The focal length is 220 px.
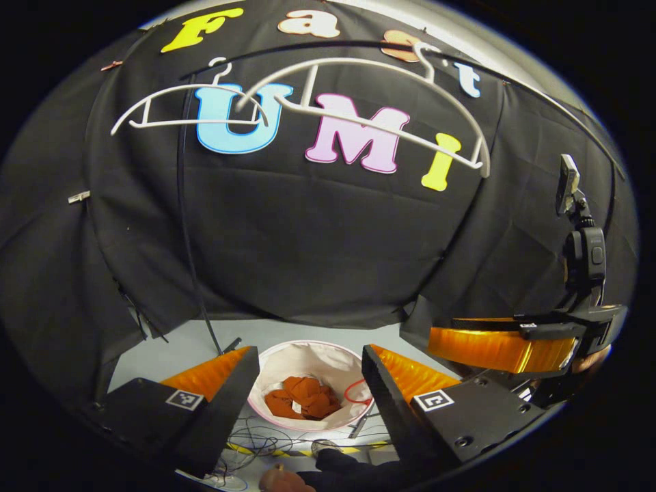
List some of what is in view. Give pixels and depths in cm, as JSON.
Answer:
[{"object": "orange clothes", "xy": [301, 405], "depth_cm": 63.1}, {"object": "laundry hamper", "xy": [284, 362], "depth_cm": 67.8}, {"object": "black cloth wall", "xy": [298, 232], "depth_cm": 82.4}]

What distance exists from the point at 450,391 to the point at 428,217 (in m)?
0.900

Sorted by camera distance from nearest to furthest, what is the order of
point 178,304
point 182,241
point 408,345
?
point 182,241, point 178,304, point 408,345

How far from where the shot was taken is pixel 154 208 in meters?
0.658

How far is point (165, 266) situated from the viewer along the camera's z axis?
835 mm

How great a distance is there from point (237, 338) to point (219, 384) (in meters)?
1.166

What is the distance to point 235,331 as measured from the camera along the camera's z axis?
3.629 feet

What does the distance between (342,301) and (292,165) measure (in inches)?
31.13

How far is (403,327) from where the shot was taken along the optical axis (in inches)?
48.11

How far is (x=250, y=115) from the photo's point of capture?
0.565 meters

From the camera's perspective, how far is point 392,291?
1.099 meters

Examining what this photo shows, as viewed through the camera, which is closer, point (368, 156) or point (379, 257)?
point (368, 156)

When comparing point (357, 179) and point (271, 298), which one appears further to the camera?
point (271, 298)

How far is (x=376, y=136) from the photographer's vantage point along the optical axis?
26.06 inches

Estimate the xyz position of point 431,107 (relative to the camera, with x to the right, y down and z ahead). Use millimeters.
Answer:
(428, -625, 632)

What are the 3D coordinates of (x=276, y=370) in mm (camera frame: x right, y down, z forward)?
(-185, 530, 682)

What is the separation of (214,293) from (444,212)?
1182mm

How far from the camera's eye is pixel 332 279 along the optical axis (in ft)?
3.258
